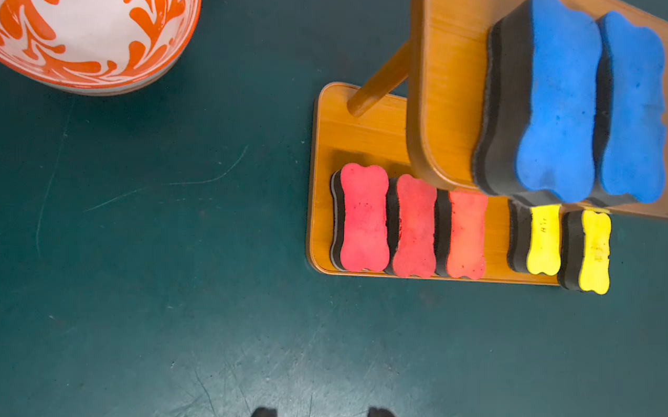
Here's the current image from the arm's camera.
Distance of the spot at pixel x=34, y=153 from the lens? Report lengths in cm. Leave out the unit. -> 20.5
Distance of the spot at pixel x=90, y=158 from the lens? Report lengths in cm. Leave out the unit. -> 21.5
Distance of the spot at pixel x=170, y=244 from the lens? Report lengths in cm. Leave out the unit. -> 22.5
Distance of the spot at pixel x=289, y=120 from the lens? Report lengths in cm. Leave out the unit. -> 26.4
